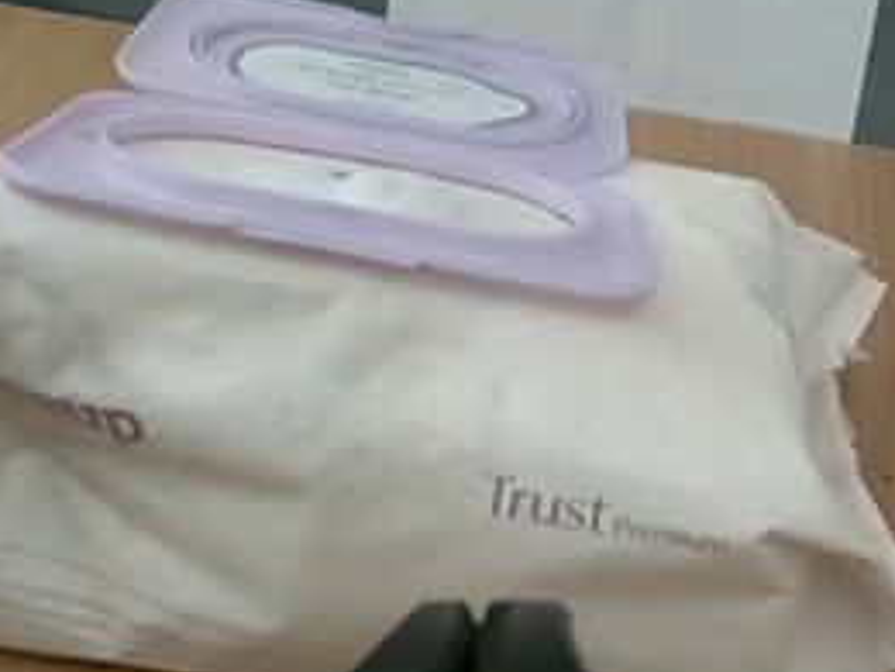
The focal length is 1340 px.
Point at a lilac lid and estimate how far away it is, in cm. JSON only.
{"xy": [222, 43], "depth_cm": 30.4}
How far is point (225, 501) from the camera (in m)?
0.221
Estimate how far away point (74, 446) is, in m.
0.224
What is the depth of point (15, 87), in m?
0.412
